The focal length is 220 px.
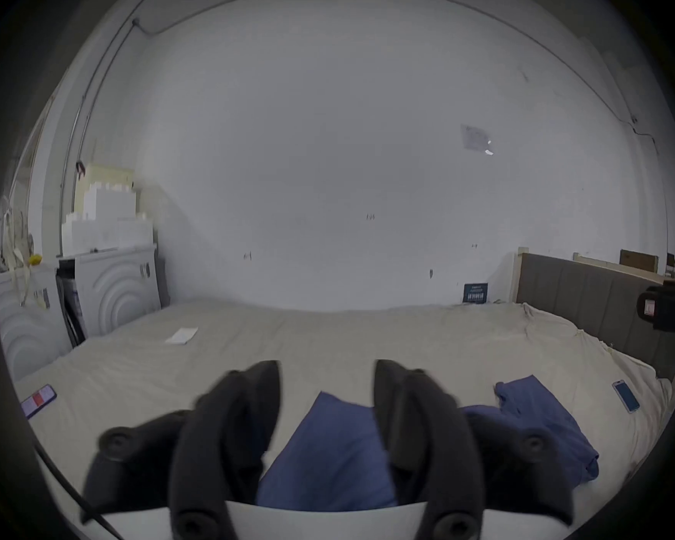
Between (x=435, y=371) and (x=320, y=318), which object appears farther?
(x=320, y=318)

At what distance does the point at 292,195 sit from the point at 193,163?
2.240 ft

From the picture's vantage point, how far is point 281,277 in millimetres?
1107

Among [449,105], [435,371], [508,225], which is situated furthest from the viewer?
[508,225]

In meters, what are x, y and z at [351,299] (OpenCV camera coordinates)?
(0.072, 0.154, 1.113)

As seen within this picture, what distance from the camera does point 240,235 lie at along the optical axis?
3.538ft

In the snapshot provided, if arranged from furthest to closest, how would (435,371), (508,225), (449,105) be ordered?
1. (508,225)
2. (449,105)
3. (435,371)

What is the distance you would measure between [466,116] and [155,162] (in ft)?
6.570

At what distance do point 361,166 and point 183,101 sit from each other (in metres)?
1.315

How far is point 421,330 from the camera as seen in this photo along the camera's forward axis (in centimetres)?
80.2

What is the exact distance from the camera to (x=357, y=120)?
963 millimetres

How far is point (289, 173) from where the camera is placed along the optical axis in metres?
1.020

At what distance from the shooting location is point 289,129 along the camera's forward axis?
0.975 meters

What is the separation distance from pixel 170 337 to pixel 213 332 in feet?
0.573

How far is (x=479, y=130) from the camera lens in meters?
0.943

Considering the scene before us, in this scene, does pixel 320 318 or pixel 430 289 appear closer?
pixel 320 318

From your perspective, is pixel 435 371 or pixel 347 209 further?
pixel 347 209

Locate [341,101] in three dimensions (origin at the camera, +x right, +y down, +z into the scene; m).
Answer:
(0.032, -0.902, 0.942)

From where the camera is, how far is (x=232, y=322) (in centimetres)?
83.2

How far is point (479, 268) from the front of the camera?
108.3 cm

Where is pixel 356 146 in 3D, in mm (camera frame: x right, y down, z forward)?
(101, -629, 990)

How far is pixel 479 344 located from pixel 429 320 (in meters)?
0.272

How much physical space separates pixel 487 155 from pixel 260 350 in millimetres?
1509
